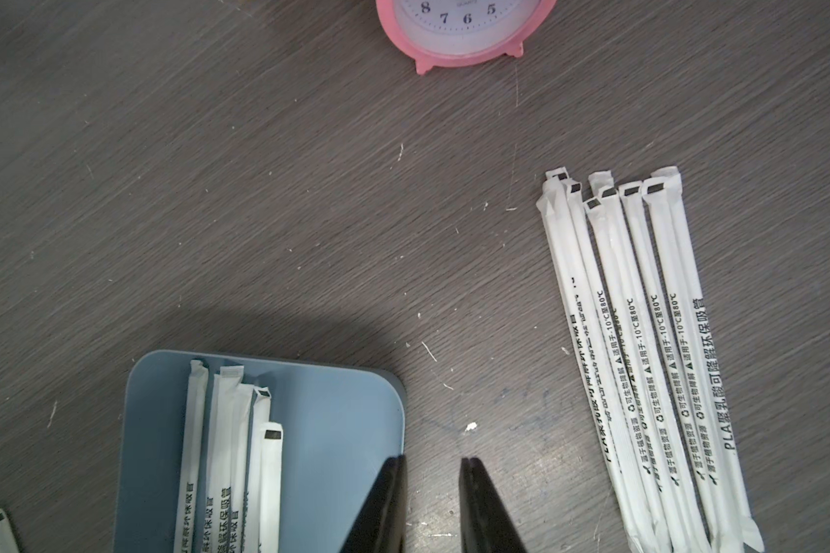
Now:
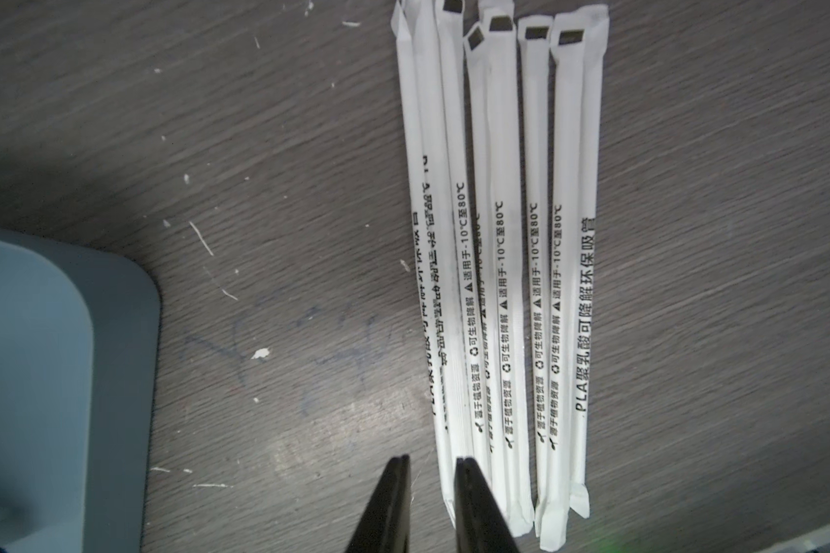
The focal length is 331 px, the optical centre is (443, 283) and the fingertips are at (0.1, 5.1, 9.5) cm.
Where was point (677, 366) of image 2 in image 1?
[808, 403]
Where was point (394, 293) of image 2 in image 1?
[560, 371]
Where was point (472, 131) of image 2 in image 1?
[600, 256]
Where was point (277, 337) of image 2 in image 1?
[481, 413]
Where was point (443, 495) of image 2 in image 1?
[627, 533]
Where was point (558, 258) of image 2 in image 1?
[682, 330]
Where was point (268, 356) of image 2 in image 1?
[476, 428]
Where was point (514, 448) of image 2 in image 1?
[680, 485]
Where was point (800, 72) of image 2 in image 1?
out of view
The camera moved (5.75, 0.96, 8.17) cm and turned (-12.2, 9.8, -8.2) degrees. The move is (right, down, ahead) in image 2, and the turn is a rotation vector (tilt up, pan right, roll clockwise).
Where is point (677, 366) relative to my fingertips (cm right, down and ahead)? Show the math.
Match in image 1: (808, 403)
Lens distortion: small, but non-square pixels can throw off triangulation
Depth: about 16.8 cm
Right of the camera: about 11.9 cm
Down from the camera: about 3.9 cm
Offset = (right, down, depth) - fingertips = (11.9, 3.9, 16.8) - (0.1, 5.1, 9.5) = (11.8, -1.2, 7.3) cm
If I closed now, would that point be between the fingertips? no
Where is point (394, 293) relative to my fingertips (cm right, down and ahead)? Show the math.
Match in image 1: (560, 371)
Lens distortion: small
Corrected for the turn = (560, 371) rotated by (12.2, -9.8, 8.2) degrees = (489, 307)
Parallax in x = 489 - 394 = 95 px
Pixels from centre = 489 - 443 = 46 px
Depth = (focal length * move right - pixels from centre * move ahead) / parallax = (331 * 5.75 - 46 * 8.17) / 95 = (1903.25 - 375.82) / 95 = 1527.43 / 95 = 16.1 cm
Right of the camera = (x - centre x) * depth / focal length = (394 - 443) * 16.1 / 331 = -2.4 cm
Down from the camera = (y - centre y) * depth / focal length = (293 - 283) * 16.1 / 331 = 0.5 cm
Offset = (right, down, depth) - fingertips = (-2.4, 0.5, 16.1) - (0.1, 5.1, 9.5) = (-2.5, -4.6, 6.6) cm
If I closed now, would that point be between the fingertips? no
